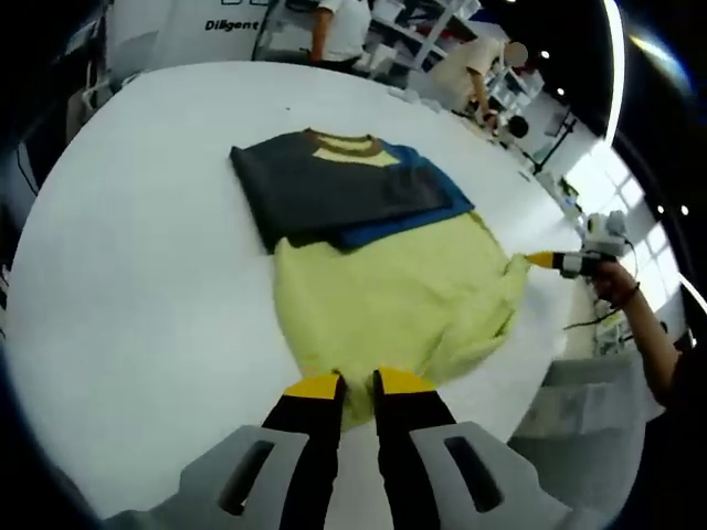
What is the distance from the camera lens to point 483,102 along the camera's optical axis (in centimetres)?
103.5

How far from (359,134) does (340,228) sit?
26.2cm

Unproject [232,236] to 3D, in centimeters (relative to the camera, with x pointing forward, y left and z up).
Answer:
(17.4, 10.5, 2.3)

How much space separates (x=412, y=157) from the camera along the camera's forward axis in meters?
0.38

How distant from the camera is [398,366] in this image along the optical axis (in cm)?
16.3

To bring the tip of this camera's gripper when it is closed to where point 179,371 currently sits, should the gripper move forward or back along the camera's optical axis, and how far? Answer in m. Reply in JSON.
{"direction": "back", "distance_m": 0.019}

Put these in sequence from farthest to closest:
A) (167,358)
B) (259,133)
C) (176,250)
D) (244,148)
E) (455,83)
(455,83) → (259,133) → (244,148) → (176,250) → (167,358)

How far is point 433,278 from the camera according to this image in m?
0.23

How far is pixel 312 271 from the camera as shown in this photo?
0.597 feet

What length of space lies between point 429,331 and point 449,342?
0.02m

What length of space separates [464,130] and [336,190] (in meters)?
1.06

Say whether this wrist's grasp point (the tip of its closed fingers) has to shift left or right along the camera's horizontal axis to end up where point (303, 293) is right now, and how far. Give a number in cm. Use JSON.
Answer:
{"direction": "left", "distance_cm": 3.8}

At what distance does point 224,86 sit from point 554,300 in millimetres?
842

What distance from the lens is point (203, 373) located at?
0.11 m

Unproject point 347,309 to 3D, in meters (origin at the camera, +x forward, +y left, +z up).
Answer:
(0.176, 0.009, -0.034)

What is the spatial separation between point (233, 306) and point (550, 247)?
751 millimetres

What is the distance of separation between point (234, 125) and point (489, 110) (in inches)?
59.11

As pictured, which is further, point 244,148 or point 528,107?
point 528,107

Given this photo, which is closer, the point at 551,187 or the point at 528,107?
the point at 551,187

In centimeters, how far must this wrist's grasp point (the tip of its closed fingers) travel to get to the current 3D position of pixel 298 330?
4.8

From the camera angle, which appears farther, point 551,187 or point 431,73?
point 551,187

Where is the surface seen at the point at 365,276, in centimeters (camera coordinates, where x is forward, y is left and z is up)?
(20.1, -0.5, -1.0)

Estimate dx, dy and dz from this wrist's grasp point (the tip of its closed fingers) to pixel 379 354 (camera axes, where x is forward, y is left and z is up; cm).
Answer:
(4.0, -1.8, -1.6)

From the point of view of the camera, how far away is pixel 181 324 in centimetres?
12.2

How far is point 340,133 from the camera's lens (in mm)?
354

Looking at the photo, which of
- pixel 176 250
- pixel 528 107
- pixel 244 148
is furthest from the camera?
pixel 528 107

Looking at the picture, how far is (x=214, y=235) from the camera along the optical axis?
16.8 centimetres
